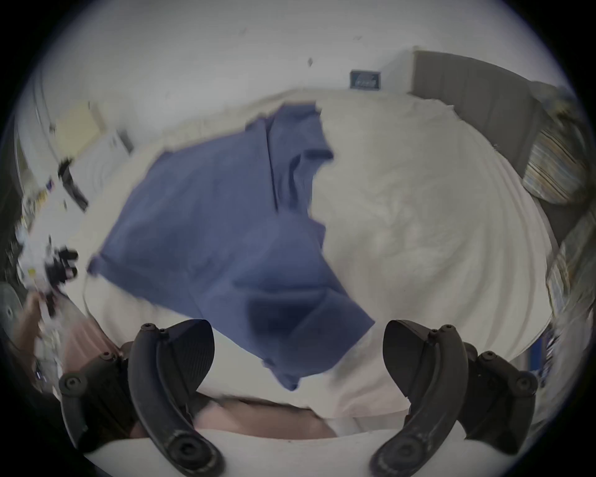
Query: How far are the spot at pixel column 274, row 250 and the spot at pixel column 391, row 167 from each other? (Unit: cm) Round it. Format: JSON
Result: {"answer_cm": 24}
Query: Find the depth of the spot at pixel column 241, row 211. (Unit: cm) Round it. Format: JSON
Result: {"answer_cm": 25}
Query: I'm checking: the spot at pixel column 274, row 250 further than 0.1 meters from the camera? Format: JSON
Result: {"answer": true}
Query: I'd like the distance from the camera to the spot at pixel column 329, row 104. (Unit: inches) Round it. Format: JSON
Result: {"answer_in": 19}
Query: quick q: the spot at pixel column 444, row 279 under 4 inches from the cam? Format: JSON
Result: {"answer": false}
